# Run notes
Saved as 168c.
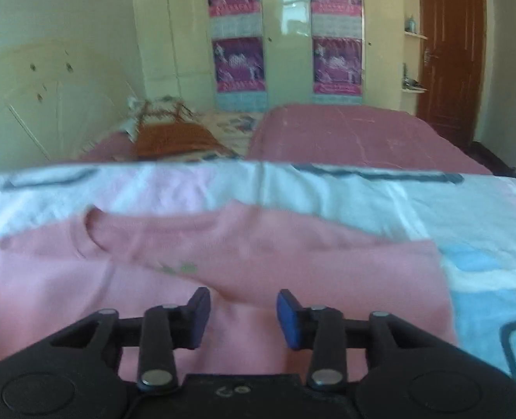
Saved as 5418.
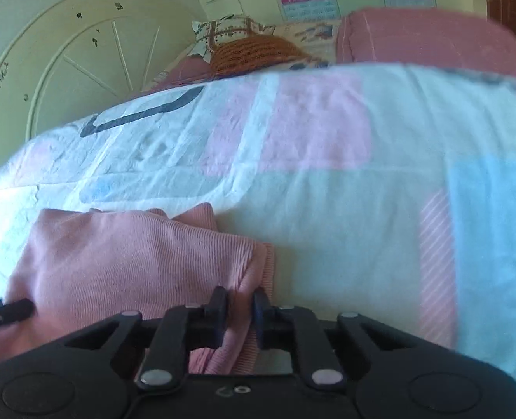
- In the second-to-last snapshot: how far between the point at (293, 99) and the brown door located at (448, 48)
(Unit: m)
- 1.80 m
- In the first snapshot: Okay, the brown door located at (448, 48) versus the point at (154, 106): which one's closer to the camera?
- the point at (154, 106)
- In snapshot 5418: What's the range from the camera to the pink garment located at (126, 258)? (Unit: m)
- 0.17 m
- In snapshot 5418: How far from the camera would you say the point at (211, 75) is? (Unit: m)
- 1.12 m
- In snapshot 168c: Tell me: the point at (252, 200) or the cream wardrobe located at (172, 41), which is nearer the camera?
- the point at (252, 200)
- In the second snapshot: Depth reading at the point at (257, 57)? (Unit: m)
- 1.07 m
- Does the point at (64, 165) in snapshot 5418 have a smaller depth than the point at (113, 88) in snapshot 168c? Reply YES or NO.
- YES
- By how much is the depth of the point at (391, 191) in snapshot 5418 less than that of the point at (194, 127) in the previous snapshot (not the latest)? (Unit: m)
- 1.13 m
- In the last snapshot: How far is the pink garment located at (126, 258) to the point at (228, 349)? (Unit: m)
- 0.09 m
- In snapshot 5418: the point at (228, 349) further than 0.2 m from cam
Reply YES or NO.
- NO
